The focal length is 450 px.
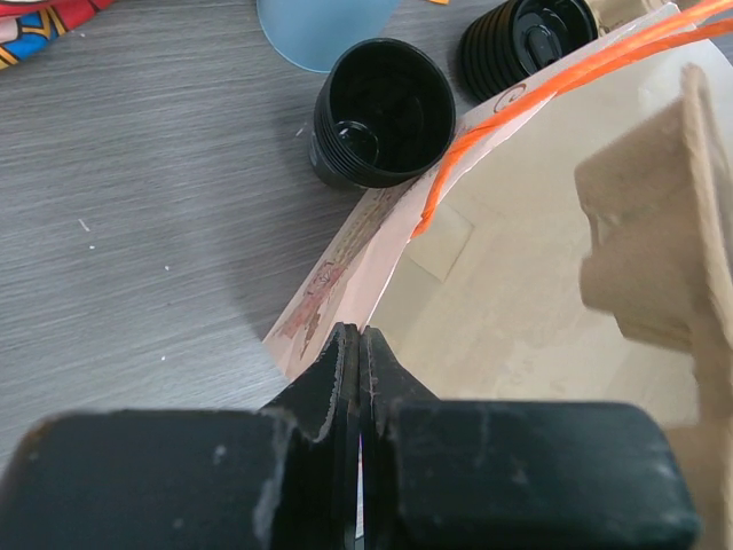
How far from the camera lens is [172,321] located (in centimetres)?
36.4

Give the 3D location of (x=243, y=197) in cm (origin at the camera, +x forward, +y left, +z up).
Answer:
(38.0, 10.5, 6.7)

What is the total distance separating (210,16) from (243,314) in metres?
0.249

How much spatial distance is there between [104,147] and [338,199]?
0.623 feet

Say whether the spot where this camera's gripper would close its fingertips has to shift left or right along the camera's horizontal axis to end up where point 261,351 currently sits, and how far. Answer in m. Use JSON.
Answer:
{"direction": "left", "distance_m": 0.088}

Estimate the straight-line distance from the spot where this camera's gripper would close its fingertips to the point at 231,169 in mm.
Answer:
275

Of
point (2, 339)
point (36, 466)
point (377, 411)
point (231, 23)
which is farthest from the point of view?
point (231, 23)

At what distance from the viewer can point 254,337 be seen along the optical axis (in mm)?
386

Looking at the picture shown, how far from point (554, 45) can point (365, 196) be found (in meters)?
0.214

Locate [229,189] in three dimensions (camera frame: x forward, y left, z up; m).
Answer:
(0.376, 0.116, 0.074)

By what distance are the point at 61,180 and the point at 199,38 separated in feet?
0.517

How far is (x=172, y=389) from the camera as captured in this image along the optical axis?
0.365m

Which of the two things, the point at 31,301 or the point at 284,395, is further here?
the point at 31,301

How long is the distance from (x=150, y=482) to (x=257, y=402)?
377 millimetres

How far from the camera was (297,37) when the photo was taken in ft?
1.160

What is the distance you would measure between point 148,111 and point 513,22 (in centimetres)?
30.2

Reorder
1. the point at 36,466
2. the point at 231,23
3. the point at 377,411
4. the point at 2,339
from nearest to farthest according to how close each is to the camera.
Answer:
the point at 36,466 → the point at 377,411 → the point at 2,339 → the point at 231,23

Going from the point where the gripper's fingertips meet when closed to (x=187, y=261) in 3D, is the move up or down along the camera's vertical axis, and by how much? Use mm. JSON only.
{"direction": "up", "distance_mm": 31}

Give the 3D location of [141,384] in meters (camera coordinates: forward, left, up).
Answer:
(0.357, 0.181, -0.086)

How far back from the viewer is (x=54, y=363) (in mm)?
337

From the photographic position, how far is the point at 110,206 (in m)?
0.348

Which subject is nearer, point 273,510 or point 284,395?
point 273,510

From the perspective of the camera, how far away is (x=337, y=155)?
29.4 cm

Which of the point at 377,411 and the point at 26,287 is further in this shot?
the point at 26,287

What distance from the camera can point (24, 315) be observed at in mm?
331

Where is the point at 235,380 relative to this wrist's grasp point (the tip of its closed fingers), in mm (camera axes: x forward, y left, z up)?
(232, 109, -70)

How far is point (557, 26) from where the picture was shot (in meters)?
0.389
